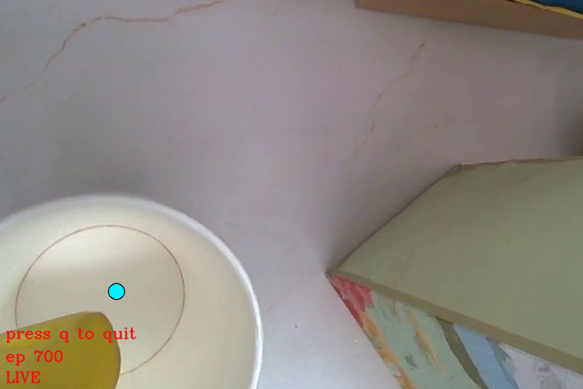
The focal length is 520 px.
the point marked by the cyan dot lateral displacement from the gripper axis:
Left 4 inches
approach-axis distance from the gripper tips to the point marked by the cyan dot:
4 inches
